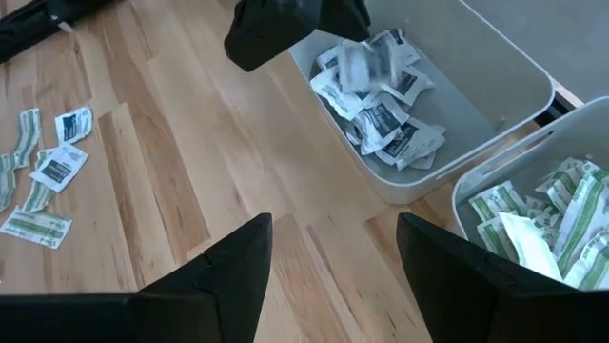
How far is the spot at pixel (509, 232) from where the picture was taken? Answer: 7.8 in
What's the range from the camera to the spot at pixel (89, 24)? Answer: 19.1 in
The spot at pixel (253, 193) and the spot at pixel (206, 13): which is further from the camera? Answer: the spot at pixel (206, 13)
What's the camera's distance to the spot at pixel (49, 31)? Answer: 19.3 in
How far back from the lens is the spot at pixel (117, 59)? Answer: 17.2 in
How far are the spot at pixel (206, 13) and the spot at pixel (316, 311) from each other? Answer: 16.2 in
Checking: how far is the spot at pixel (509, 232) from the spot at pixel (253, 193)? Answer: 8.7 in
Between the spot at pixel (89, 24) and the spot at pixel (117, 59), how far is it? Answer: 4.5 in
